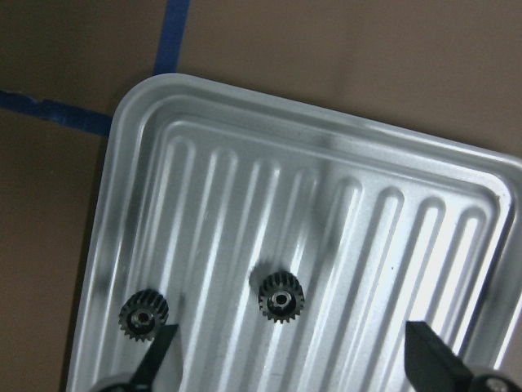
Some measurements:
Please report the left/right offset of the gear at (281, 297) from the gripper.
0.003 m to the left

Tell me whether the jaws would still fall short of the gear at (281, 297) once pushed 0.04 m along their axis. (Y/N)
N

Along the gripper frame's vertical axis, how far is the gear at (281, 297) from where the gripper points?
0.007 m up

